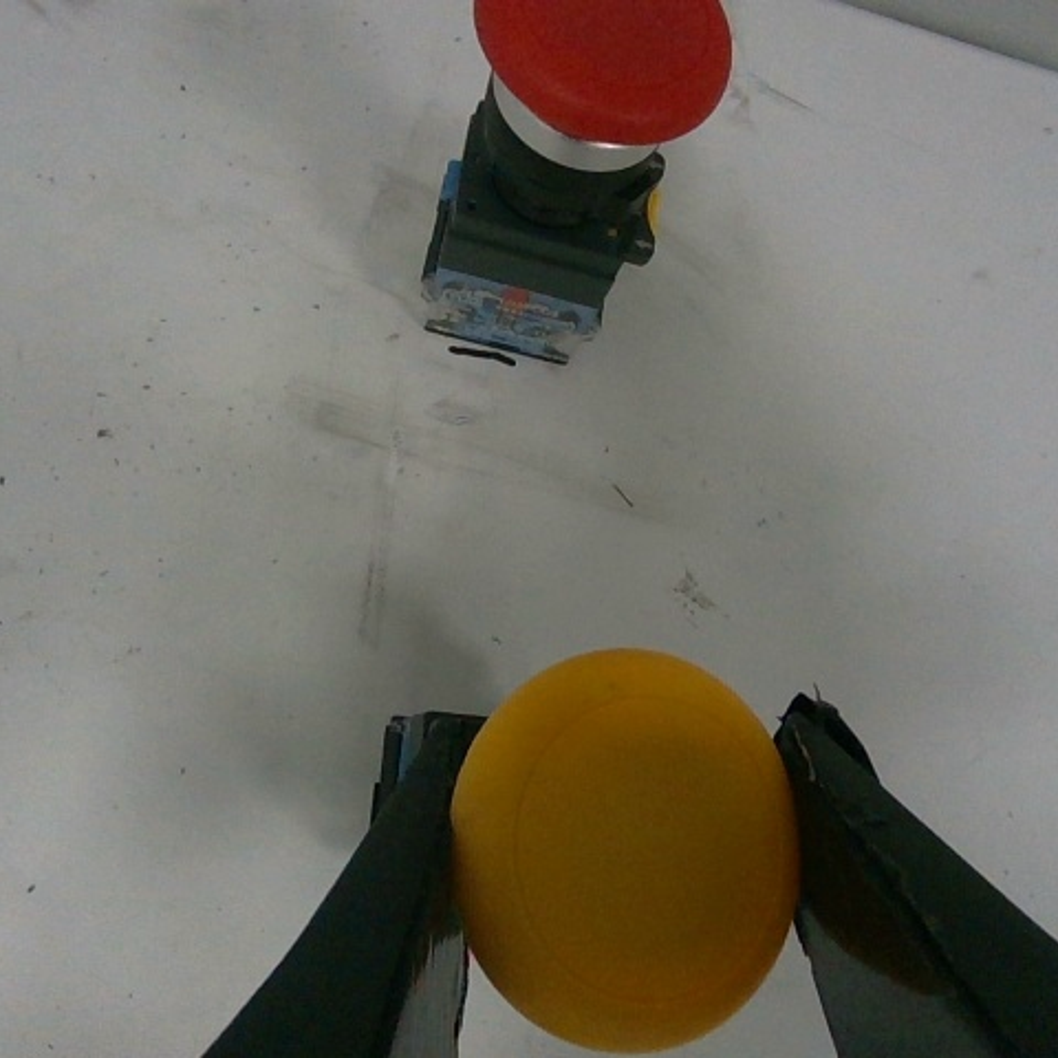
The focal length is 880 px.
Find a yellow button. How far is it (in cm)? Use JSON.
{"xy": [627, 869], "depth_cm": 8.4}
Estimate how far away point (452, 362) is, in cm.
18.9
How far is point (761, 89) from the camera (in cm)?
22.7
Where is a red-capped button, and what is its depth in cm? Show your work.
Position in the image: (611, 71)
Endpoints: (494, 72), (728, 72)
Apparent size = 728 − 494 = 234 px
True size ≈ 3.4 cm
Depth = focal length × true size / apparent size = 880 × 3.4 / 234 = 12.8 cm
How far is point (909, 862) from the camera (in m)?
0.07
